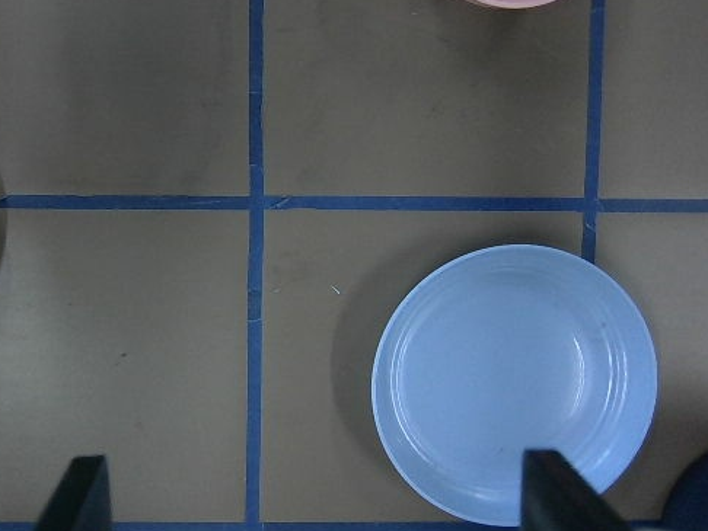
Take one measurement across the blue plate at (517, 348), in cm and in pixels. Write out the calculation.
True span: about 19.8 cm
Edges: (378, 433), (647, 329)
Span in the image = sqrt((647 - 378)^2 + (433 - 329)^2) = 288 px
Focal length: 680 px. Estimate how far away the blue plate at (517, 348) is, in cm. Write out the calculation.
Depth = focal length * true span / span in the image = 680 * 19.8 / 288 = 46.8 cm
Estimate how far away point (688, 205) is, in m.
0.484
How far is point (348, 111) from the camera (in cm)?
47.5
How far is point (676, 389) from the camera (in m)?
0.493
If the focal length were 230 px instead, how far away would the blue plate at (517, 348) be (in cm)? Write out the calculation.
Depth = focal length * true span / span in the image = 230 * 19.8 / 288 = 15.8 cm
